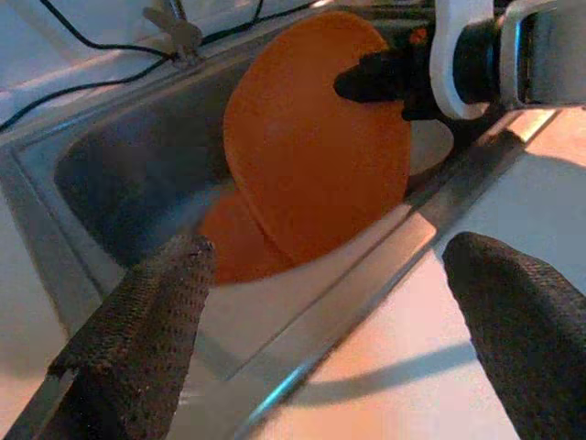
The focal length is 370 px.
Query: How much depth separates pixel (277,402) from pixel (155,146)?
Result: 31.7cm farther.
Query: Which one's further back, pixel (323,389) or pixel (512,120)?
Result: The farther one is pixel (512,120).
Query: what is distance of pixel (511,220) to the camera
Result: Approximately 19.9cm.
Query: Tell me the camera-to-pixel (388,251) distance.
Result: Around 19.1cm.
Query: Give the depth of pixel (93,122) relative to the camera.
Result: Roughly 41.5cm.
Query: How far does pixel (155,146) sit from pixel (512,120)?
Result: It comes to 39.0cm.
